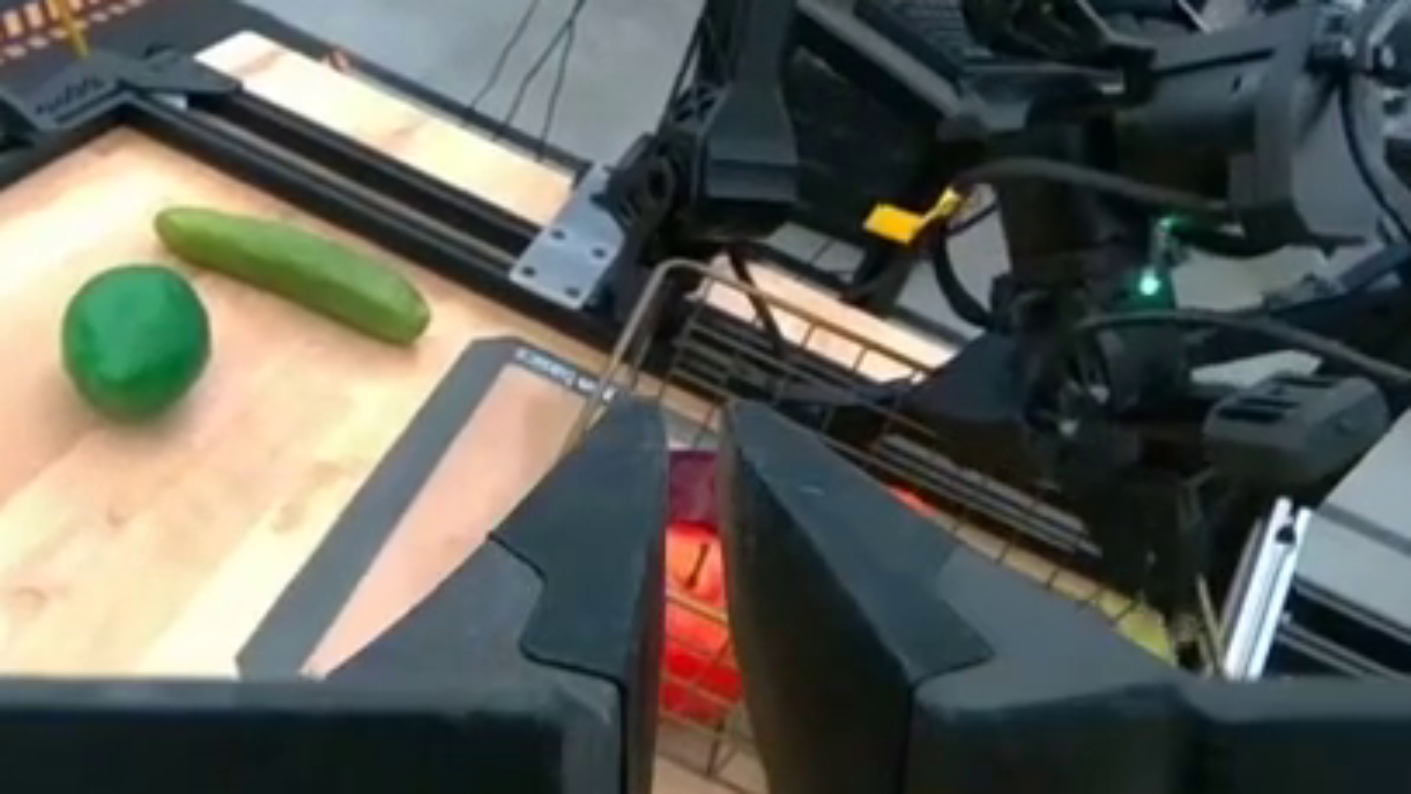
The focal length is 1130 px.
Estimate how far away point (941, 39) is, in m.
1.13
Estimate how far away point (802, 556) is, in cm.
7.6
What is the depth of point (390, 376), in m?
0.62
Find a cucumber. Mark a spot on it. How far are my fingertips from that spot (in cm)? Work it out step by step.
Where the fingertips would meet: at (688, 460), depth ≈ 11.0 cm
Cucumber: at (317, 272), depth ≈ 63.4 cm
Forward = object depth − fingertip depth = 63.4 − 11.0 = 52.4 cm
Right of the fingertips ≈ -16.1 cm
Down from the fingertips ≈ -1.4 cm
Straight-line distance = √(forward² + right² + down²) = √(52.4² + (-16.1)² + (-1.4)²) = 54.8 cm
